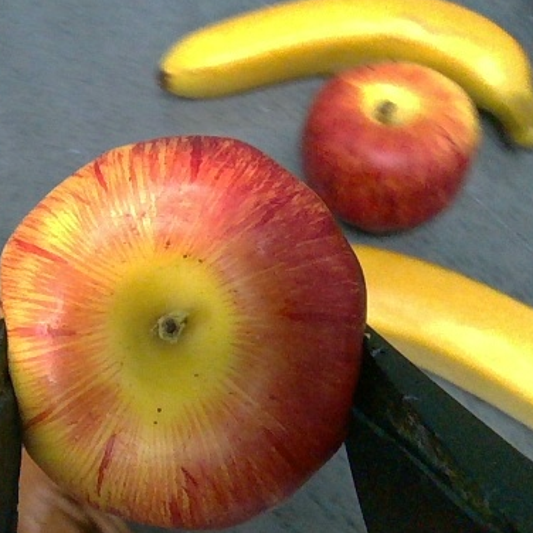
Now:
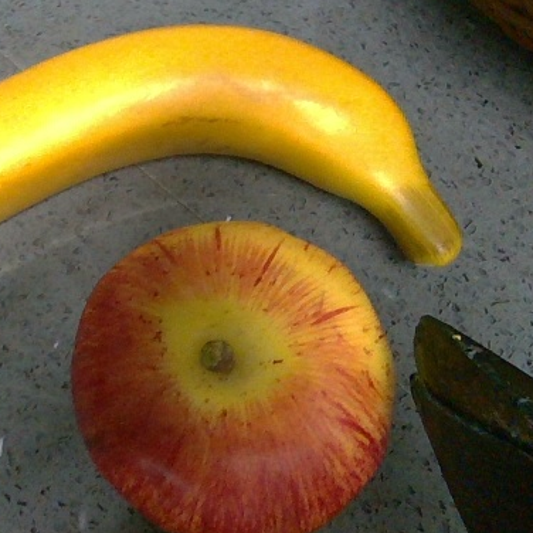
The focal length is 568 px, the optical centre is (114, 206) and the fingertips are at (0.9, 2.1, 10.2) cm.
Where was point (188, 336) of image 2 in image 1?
[374, 98]
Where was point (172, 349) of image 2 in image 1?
[365, 101]
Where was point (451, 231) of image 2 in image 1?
out of view
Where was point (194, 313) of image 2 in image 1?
[379, 91]
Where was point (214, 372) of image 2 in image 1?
[384, 113]
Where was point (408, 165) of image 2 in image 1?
[523, 83]
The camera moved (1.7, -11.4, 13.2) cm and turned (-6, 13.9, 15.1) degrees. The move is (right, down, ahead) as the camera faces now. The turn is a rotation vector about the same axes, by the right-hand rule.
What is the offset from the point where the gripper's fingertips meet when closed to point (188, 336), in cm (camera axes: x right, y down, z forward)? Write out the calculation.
In image 1: (374, 98)
Lens distortion: small
Corrected for the turn = (374, 98) rotated by (6, -13.9, -15.1) degrees = (186, 1)
Disparity in y = 1 − 336 = -335 px
Pixels from centre = 1 − 206 = -205 px
Depth = (focal length × move down − pixels from centre × move ahead) / disparity = (568 × (-11.4) − (-205) × 13.2) / (-335) = (-6475.2 − (-2706)) / (-335) = -3769.2 / (-335) = 11.3 cm
Right of the camera = (x − centre x) × depth / focal length = (188 − 114) × 11.3 / 568 = 1.5 cm
Down from the camera = (y − centre y) × depth / focal length = (336 − 206) × 11.3 / 568 = 2.6 cm
From the fingertips = (right, down, depth) − fingertips = (1.5, 2.6, 11.3) − (0.9, 2.1, 10.2) = (0.6, 0.5, 1.1) cm
Is that point where the fingertips would close? maybe
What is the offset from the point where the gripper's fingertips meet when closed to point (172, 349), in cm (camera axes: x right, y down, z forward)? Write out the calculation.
In image 1: (365, 101)
Lens distortion: small
Corrected for the turn = (365, 101) rotated by (6, -13.9, -15.1) degrees = (178, 5)
Disparity in y = 5 − 349 = -344 px
Pixels from centre = 5 − 206 = -201 px
Depth = (focal length × move down − pixels from centre × move ahead) / disparity = (568 × (-11.4) − (-201) × 13.2) / (-344) = (-6475.2 − (-2653.2)) / (-344) = -3822 / (-344) = 11.1 cm
Right of the camera = (x − centre x) × depth / focal length = (172 − 114) × 11.1 / 568 = 1.1 cm
Down from the camera = (y − centre y) × depth / focal length = (349 − 206) × 11.1 / 568 = 2.8 cm
From the fingertips = (right, down, depth) − fingertips = (1.1, 2.8, 11.1) − (0.9, 2.1, 10.2) = (0.2, 0.7, 0.9) cm
Is that point where the fingertips would close? maybe
